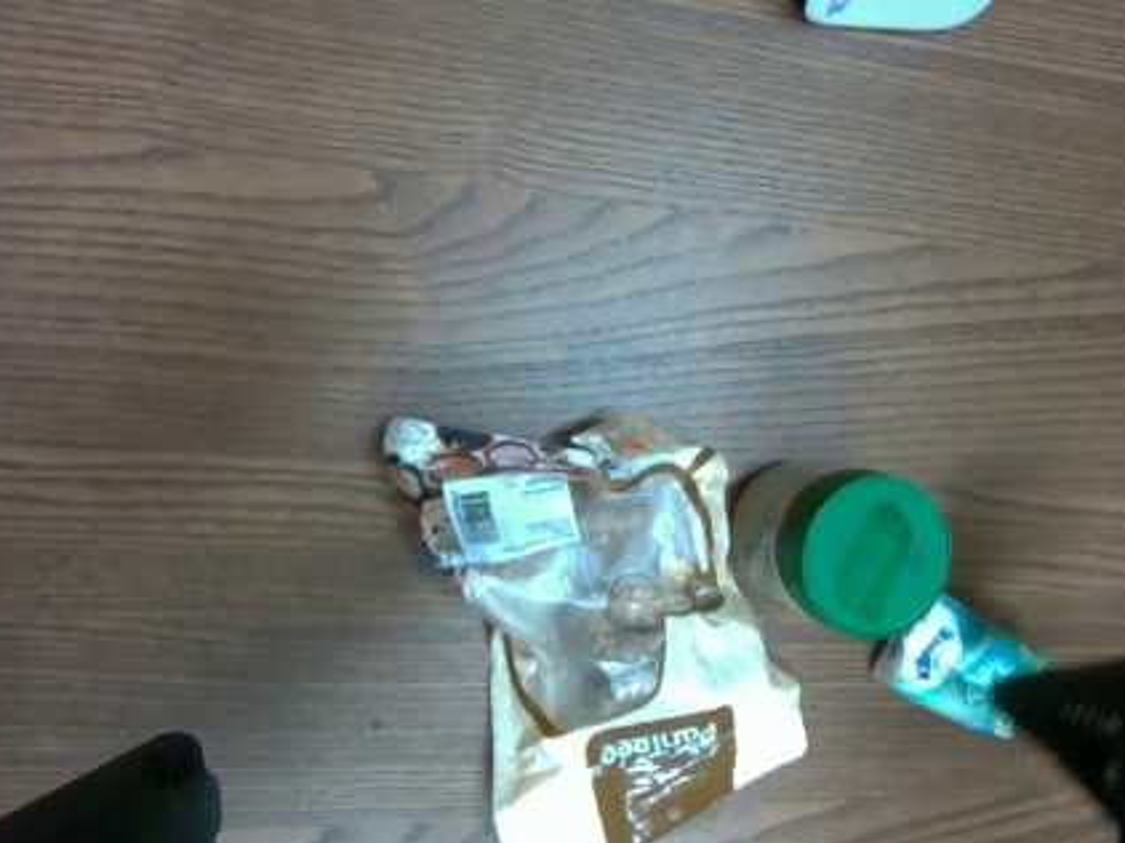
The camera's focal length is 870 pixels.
### Measure the width of the jar lid from the image. Answer in centimetres. A rough figure will do.
I'd say 7 centimeters.

### Verify: width of the white barcode label at (507,508) > 1 centimeter? True or false?
True.

### Between the white barcode label at (507,508) and the mint-green packet, what's closest to the camera?
The white barcode label is closer.

### How big is the white barcode label at (507,508) along its longest side? Answer in centimetres. A rough figure will do.
It measures roughly 5 centimeters.

### Report the point-to-point distance between the jar lid at (862,534) and the white barcode label at (507,508). Answer in centimetres. A rough figure will do.
My estimate is 14 centimeters.

